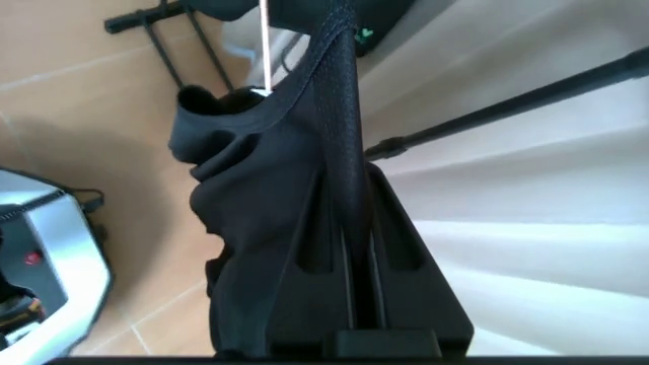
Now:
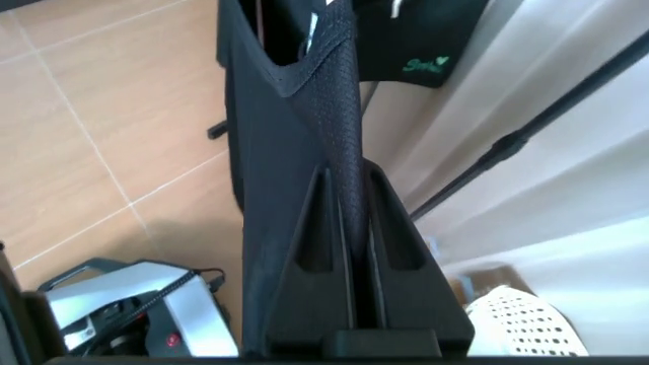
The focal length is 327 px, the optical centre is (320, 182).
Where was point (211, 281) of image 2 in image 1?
[86, 202]
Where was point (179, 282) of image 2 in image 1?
[45, 199]
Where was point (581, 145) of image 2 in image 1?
[461, 152]
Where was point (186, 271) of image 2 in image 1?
[55, 188]
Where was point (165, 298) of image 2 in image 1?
[26, 214]
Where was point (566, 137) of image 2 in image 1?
[452, 141]
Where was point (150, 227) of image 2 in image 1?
[15, 125]
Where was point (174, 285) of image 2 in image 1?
[38, 202]
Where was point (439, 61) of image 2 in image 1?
[364, 33]
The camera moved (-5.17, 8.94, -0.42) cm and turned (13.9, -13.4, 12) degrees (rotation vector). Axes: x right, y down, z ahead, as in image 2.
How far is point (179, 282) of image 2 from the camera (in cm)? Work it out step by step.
Same point in image 1: (45, 199)
Lens distortion: small
With the camera's turn undone = (45, 199) rotated by (-13.9, 13.4, -12) degrees = (160, 318)
Shift in y = 318 − 282 = 36 px
Pixels from centre = 318 − 182 = 136 px
Depth = (focal length × move down − pixels from centre × move ahead) / shift = (327 × 8.94 − 136 × (-0.42)) / 36 = (2923.38 − (-57.12)) / 36 = 2980.5 / 36 = 82.8 cm
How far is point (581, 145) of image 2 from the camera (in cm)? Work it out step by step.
Same point in image 1: (461, 152)
Lens distortion: small
With the camera's turn undone = (461, 152) rotated by (-13.9, 13.4, -12) degrees = (560, 191)
Shift in y = 191 − 145 = 46 px
Pixels from centre = 191 − 182 = 9 px
Depth = (focal length × move down − pixels from centre × move ahead) / shift = (327 × 8.94 − 9 × (-0.42)) / 46 = (2923.38 − (-3.78)) / 46 = 2927.16 / 46 = 63.6 cm
